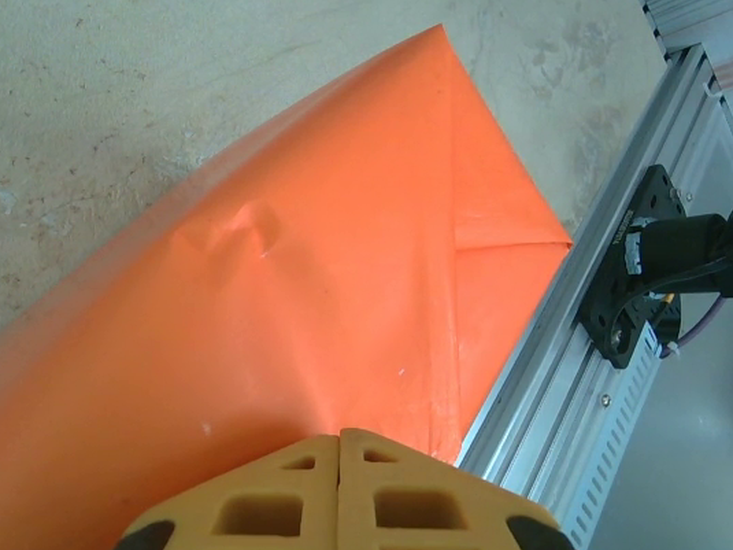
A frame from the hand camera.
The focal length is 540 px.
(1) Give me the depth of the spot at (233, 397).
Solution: About 81 mm.
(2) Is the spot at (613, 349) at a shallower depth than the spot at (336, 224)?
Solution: Nope.
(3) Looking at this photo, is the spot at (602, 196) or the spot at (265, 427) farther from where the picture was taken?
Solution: The spot at (602, 196).
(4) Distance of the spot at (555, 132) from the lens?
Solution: About 424 mm.
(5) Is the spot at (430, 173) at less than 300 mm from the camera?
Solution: Yep.
